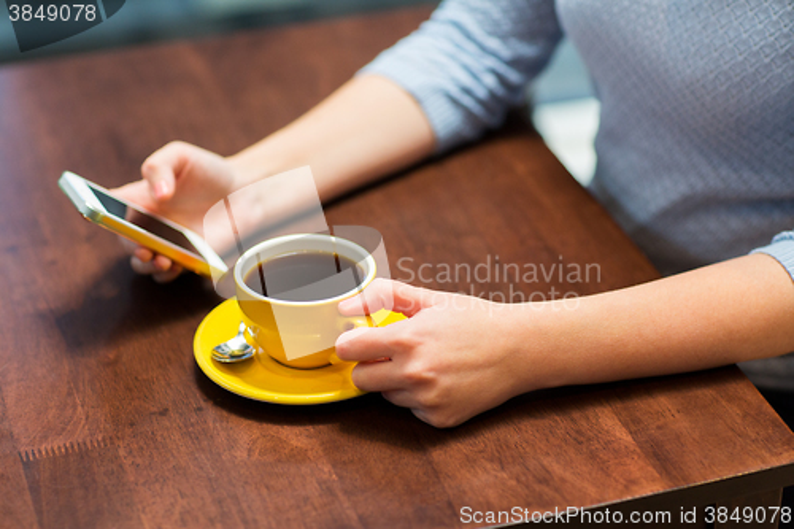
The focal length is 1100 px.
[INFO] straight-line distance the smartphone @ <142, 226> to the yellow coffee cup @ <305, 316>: 7 inches.
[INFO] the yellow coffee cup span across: 4 inches.
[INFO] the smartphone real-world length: 6 inches.
